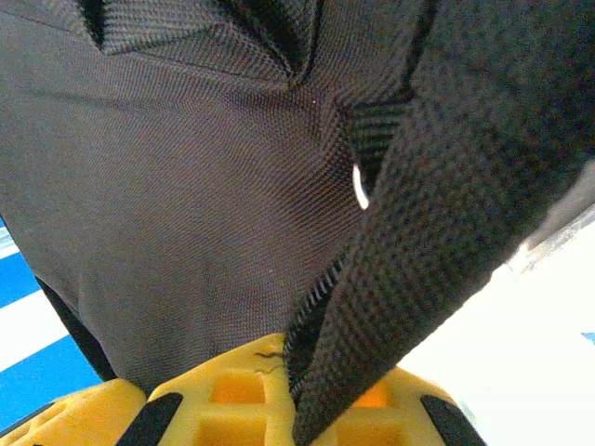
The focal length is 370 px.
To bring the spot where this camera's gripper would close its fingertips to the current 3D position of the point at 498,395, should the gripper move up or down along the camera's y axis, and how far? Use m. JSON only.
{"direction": "down", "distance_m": 0.049}

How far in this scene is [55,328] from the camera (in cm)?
70.9

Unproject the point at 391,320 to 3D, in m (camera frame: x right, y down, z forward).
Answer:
(0.014, 0.014, 0.053)

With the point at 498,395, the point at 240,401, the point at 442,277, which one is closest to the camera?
the point at 442,277

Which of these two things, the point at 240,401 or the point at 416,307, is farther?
the point at 240,401

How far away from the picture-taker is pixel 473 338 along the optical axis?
17.0cm

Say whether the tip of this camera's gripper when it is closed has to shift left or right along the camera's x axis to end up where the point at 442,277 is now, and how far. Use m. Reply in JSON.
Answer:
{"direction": "right", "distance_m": 0.019}

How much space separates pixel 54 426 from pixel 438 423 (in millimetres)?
144

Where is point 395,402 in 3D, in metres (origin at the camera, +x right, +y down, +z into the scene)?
(0.017, 0.031, 0.062)

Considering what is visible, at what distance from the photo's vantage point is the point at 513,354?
157 mm

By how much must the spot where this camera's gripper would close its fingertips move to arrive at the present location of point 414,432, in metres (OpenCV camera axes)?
(0.016, -0.002, -0.040)

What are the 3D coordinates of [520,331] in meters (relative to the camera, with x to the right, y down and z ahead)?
(0.093, 0.045, 0.150)

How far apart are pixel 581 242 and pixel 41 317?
0.857m

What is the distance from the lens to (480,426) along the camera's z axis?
192 millimetres

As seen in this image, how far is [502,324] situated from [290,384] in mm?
126

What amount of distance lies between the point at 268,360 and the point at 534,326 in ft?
0.399

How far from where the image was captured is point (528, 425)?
0.167 metres

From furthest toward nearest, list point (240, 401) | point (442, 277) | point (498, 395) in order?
point (498, 395) → point (240, 401) → point (442, 277)

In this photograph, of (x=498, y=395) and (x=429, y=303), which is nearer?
(x=429, y=303)

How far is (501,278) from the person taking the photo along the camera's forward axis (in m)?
0.145

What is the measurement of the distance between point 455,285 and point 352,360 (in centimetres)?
1.9

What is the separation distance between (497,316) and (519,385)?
0.036 metres

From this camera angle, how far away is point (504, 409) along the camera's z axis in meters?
0.174

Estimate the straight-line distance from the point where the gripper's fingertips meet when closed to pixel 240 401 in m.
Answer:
0.025

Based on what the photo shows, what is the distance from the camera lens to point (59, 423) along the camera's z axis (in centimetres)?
13.6

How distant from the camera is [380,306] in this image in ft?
0.173
